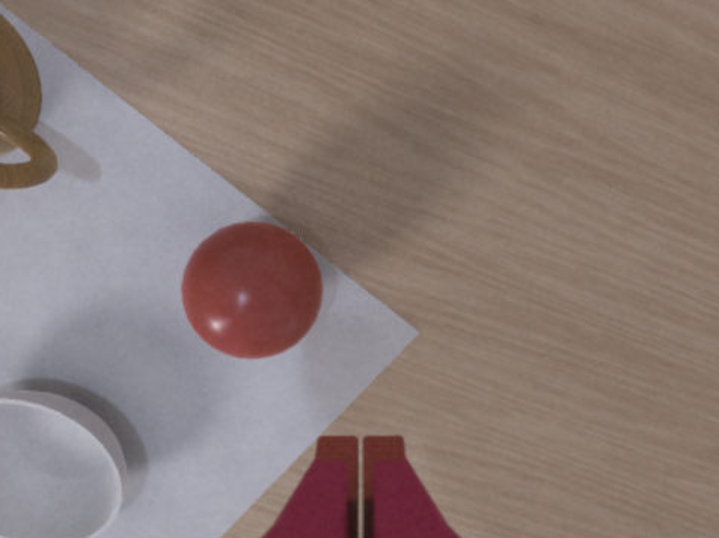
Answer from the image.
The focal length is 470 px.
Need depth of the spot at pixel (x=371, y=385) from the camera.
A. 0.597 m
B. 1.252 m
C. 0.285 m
C
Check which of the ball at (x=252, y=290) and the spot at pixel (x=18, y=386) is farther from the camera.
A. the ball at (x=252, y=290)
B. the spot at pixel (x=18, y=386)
B
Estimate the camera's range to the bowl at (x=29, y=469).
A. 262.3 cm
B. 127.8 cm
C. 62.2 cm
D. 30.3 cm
D
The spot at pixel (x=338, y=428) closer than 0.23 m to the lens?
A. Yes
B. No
B
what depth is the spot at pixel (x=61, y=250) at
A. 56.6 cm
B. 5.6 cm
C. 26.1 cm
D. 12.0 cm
C
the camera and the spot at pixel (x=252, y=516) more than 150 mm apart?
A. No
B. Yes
B
